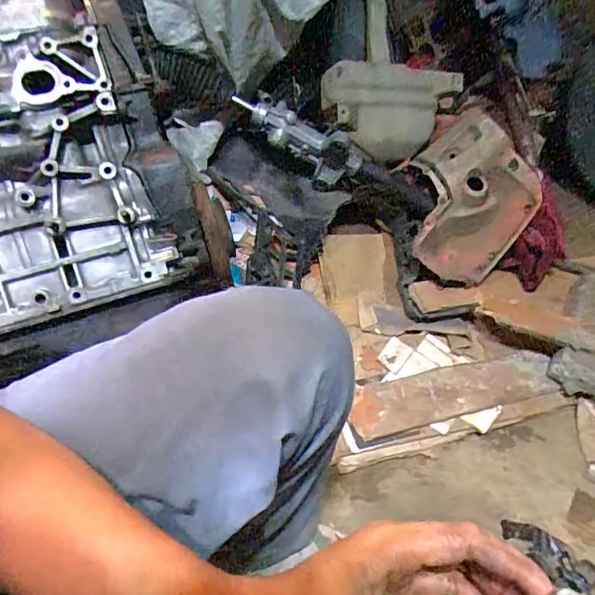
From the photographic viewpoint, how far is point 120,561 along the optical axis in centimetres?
24.2

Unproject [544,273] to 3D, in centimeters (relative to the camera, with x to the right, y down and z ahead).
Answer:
(50.9, -5.0, 100.2)

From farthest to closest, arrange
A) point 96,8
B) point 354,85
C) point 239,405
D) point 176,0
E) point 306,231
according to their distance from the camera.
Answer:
point 306,231, point 354,85, point 176,0, point 96,8, point 239,405

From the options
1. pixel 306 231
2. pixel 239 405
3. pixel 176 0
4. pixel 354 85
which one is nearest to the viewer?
pixel 239 405

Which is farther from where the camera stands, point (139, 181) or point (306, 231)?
point (306, 231)

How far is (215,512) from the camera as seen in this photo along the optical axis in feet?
1.00

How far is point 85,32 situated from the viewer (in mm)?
632

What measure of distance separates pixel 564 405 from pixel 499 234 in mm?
339

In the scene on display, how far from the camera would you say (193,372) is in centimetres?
30.6

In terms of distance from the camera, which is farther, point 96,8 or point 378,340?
point 378,340

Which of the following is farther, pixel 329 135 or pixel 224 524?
pixel 329 135

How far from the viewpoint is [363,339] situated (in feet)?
2.99

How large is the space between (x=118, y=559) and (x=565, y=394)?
0.83 metres

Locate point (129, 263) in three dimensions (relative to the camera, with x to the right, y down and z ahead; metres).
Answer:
(-0.229, -0.046, 0.661)

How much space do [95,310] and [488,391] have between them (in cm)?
65.0

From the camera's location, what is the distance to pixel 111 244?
65.1 centimetres

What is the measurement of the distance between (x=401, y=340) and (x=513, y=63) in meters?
0.62

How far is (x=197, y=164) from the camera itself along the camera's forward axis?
969 mm

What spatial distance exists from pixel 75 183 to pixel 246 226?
0.37 metres

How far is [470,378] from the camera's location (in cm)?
85.8

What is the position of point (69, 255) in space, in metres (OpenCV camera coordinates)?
(-0.303, -0.056, 0.645)

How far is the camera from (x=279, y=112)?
906 mm

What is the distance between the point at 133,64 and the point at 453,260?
66.9cm
